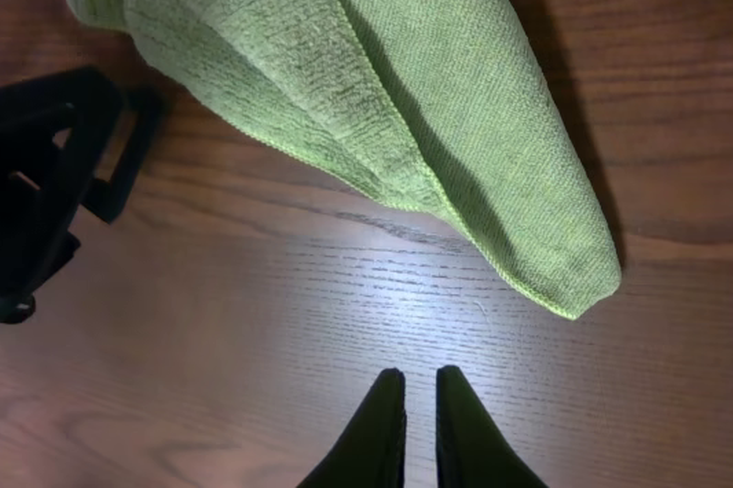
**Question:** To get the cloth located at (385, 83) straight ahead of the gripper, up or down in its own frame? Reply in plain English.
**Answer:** Shift up.

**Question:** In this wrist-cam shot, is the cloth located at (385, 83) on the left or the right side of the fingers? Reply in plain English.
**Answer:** Left.

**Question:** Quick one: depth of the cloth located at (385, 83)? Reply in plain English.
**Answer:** Somewhere near 7.4 in.

